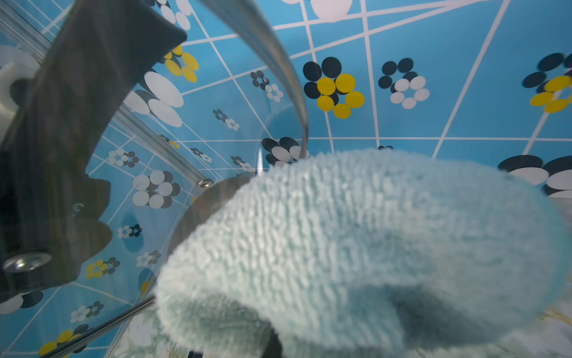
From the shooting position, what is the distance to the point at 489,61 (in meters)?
0.25

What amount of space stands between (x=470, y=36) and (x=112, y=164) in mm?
842

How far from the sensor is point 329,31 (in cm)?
28.2

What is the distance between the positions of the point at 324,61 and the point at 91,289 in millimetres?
823

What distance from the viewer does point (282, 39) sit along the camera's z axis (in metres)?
0.31

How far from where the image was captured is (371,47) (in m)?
0.28

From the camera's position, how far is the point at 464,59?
257 millimetres

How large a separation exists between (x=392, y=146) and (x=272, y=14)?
0.30 metres

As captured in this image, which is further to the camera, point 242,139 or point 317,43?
point 242,139

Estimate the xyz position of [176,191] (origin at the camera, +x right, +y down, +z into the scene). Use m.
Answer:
(-0.459, 0.058, 0.755)

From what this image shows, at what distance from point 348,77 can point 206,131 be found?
429 mm

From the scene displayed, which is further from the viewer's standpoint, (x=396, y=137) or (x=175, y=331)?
(x=396, y=137)

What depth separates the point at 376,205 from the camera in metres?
0.05

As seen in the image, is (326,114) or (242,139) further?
(242,139)

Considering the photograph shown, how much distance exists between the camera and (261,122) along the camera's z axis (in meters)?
0.48

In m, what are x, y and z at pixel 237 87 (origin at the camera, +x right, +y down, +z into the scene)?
(-0.125, -0.171, 0.418)

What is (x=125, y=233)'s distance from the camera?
624 mm

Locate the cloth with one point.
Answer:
(356,248)
